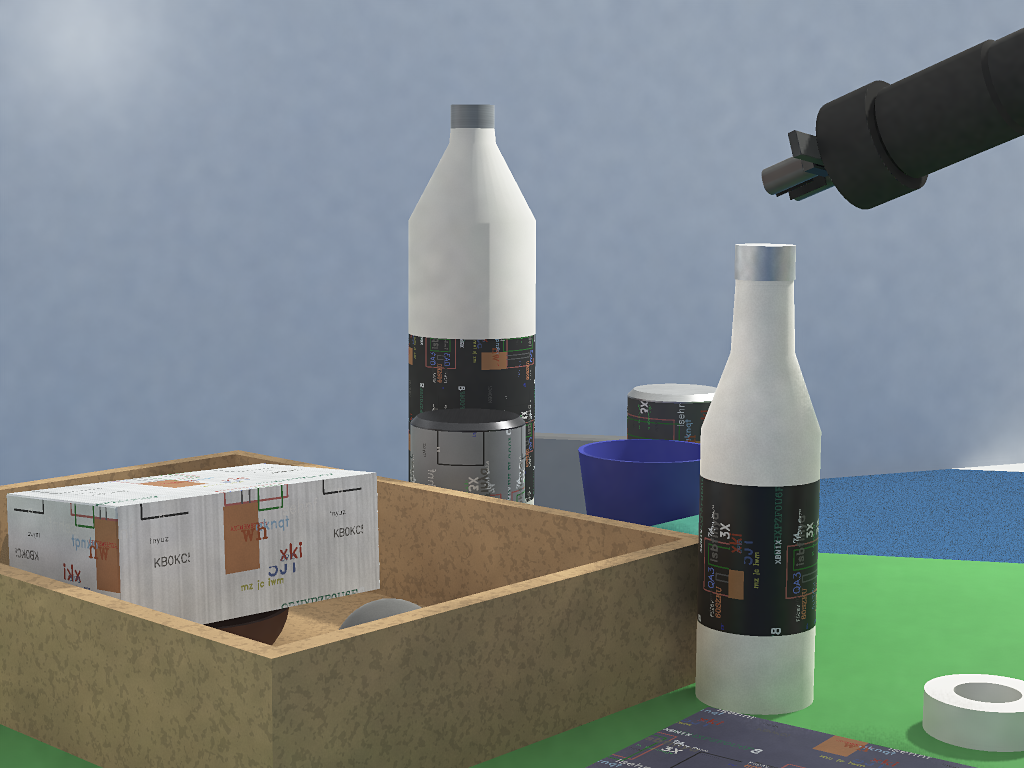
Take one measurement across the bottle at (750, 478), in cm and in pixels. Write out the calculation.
Actual span ≈ 5.8 cm
Opposite edges: (700, 477), (819, 480)
Apparent span = √((819 − 700)² + (480 − 477)²) = 119 px
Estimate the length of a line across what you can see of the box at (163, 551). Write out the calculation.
Actual span ≈ 18.5 cm
Opposite edges: (21, 568), (377, 526)
Apparent span = √((377 − 21)² + (568 − 526)²) = 358 px
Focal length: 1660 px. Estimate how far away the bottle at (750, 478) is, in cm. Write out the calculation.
Distance = focal length × actual span / apparent span = 1660 × 5.8 / 119 = 80.9 cm
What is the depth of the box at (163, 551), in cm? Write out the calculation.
Distance = focal length × actual span / apparent span = 1660 × 18.5 / 358 = 85.8 cm
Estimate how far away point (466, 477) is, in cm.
103.8
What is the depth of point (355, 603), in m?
1.018
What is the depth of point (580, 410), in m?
4.749
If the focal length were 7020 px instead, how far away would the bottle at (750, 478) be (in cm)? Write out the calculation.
Distance = focal length × actual span / apparent span = 7020 × 5.8 / 119 = 342.2 cm
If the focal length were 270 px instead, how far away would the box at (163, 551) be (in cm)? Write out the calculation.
Distance = focal length × actual span / apparent span = 270 × 18.5 / 358 = 14.0 cm
